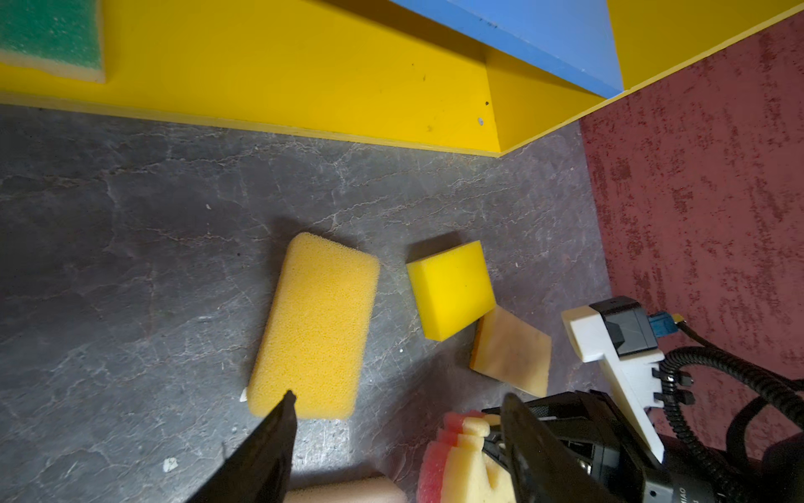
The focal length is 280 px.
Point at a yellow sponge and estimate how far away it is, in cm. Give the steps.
Pixel: (316, 329)
Edges: (268, 320), (364, 348)
Span in the image = √((364 − 268)² + (348 − 320)²) = 100 px
Real span ≈ 7.1 cm
Depth = focal length × real span ÷ span in the image = 280 × 7.1 ÷ 100 = 19.9 cm
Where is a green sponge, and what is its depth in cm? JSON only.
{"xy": [65, 34], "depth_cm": 14.1}
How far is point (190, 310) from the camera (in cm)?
18.0
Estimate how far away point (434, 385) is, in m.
0.276
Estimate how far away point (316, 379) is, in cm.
19.2
